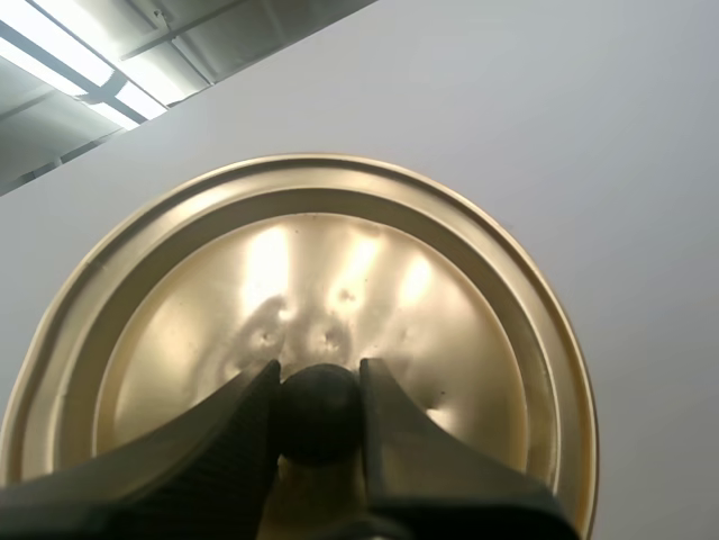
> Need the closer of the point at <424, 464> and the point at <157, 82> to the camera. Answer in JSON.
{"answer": "point at <424, 464>"}
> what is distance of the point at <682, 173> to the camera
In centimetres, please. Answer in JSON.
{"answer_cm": 26.4}
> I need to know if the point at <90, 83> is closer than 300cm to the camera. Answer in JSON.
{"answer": true}
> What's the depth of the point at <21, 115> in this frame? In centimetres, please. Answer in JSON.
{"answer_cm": 244.2}
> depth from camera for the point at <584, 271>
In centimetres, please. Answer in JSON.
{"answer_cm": 25.5}
